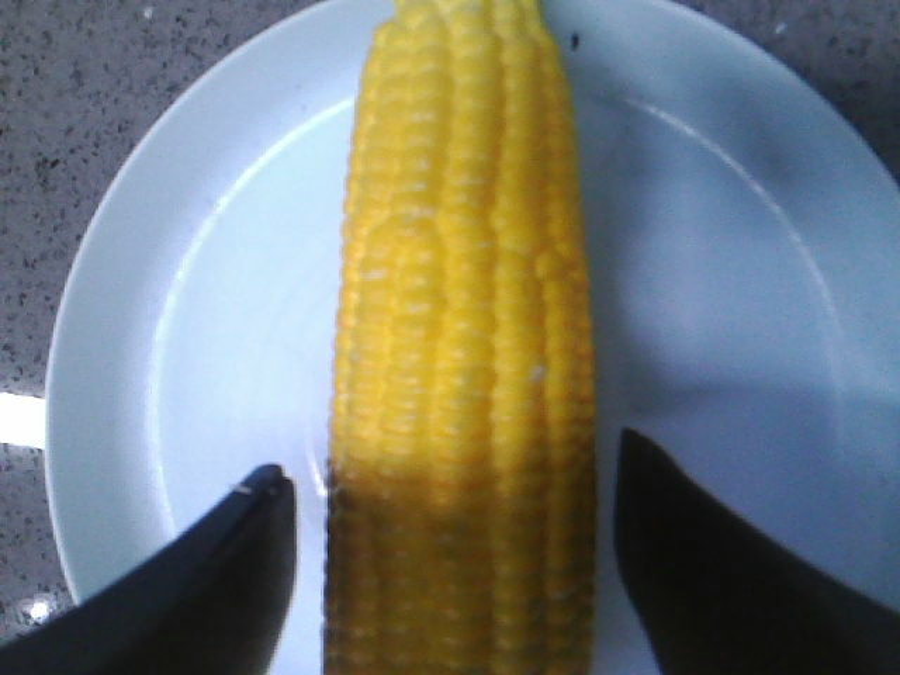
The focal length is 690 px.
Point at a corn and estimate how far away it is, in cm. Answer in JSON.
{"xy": [460, 502], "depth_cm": 10.4}
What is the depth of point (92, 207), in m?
0.18
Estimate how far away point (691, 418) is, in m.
0.14
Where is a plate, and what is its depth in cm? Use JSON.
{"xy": [746, 214], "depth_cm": 13.3}
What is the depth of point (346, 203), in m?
0.12
